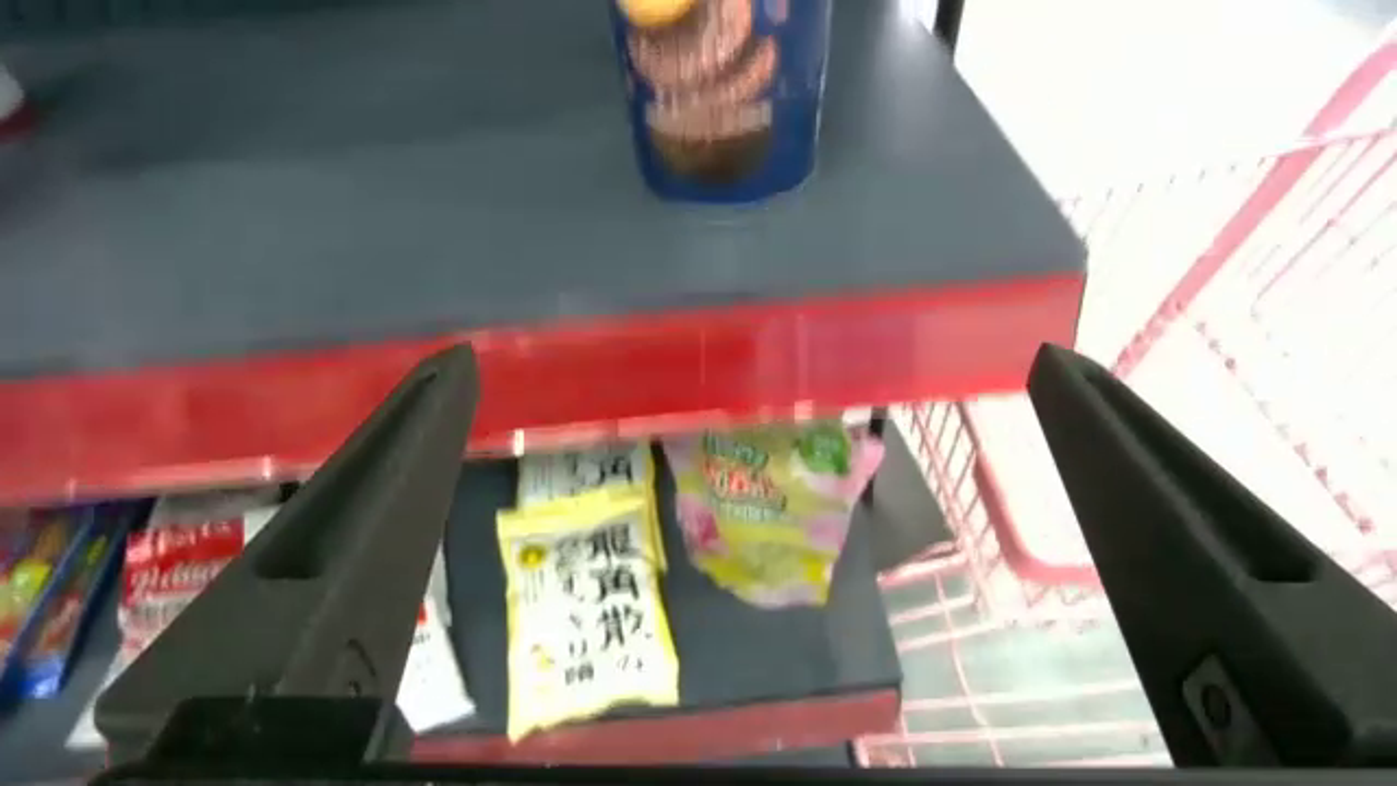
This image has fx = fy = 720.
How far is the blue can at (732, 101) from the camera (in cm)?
23.2
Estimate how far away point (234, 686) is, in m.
0.064
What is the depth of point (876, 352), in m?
0.225
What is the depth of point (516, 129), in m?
0.296
